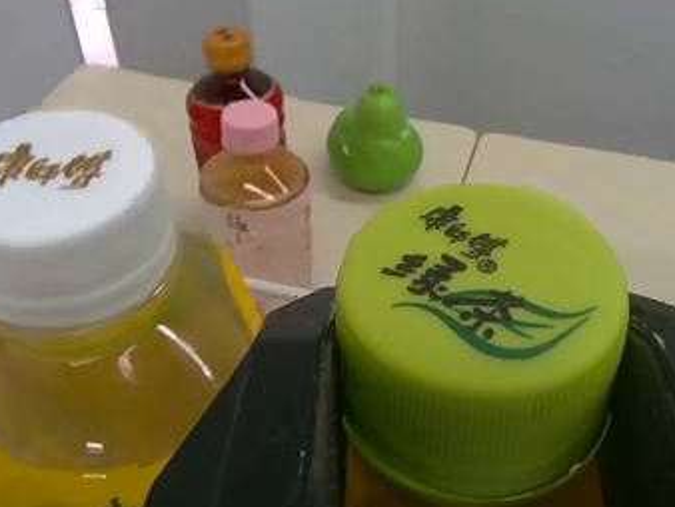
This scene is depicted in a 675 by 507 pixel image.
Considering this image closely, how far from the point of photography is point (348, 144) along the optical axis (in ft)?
1.879

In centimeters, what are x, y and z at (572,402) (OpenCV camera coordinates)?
(2.2, 1.4, 7.3)

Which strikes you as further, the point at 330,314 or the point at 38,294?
the point at 38,294

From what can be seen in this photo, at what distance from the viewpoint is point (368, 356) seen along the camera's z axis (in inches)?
3.01

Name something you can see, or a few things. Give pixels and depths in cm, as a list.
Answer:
- orange-capped bottle (232, 84): 48.5 cm
- yellow bottle (72, 374): 12.7 cm
- pink-capped bottle (254, 184): 42.4 cm

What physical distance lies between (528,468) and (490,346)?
0.013 m

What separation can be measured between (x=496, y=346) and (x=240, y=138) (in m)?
0.351

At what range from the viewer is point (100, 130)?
12.2cm

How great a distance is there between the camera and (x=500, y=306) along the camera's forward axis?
0.078 meters

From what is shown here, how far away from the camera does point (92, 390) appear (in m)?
0.127

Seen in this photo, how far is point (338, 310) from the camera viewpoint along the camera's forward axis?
0.270ft

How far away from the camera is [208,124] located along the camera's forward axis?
19.18 inches

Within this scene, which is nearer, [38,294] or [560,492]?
[560,492]

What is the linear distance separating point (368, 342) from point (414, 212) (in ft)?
0.069

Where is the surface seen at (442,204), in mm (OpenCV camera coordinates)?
(13, -6, 93)

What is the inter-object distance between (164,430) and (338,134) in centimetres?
46.7

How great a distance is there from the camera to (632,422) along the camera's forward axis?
0.253 feet

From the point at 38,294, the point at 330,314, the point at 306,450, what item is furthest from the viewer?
the point at 38,294
